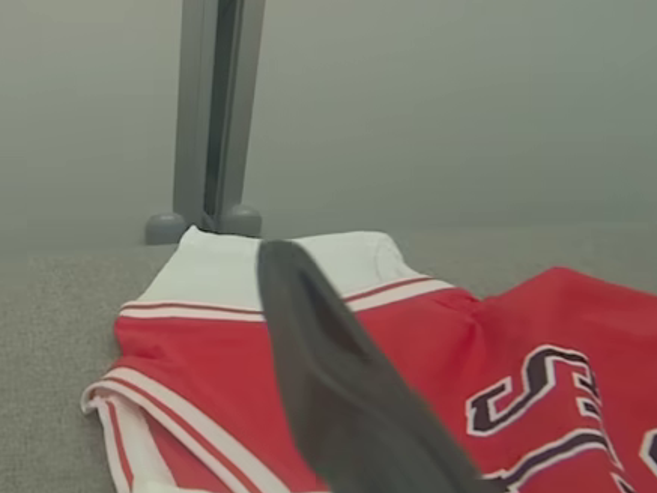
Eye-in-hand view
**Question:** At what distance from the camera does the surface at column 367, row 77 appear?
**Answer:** ~712 millimetres

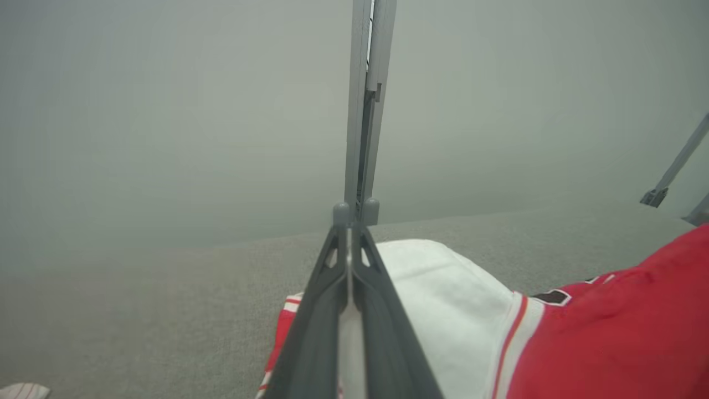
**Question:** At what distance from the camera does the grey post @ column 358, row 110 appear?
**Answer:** ~543 millimetres

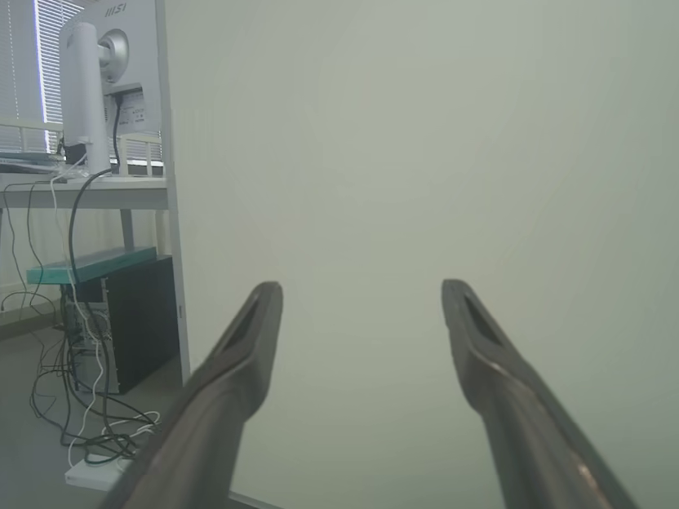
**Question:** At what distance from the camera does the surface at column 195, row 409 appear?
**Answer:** ~70 millimetres

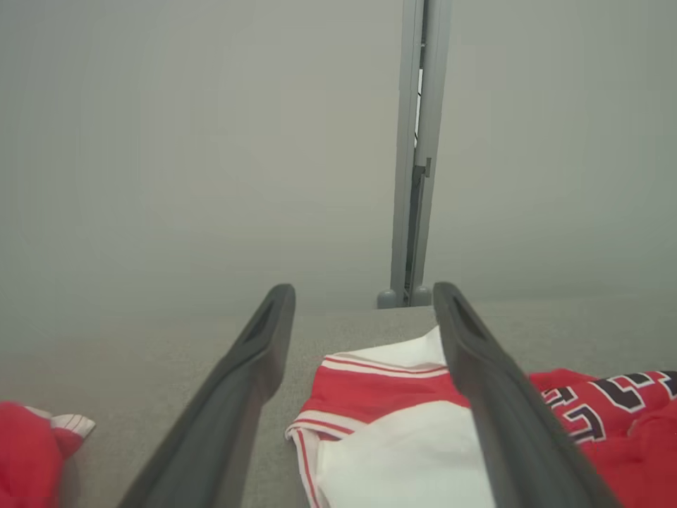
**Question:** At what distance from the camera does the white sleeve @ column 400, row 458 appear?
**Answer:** ~205 millimetres

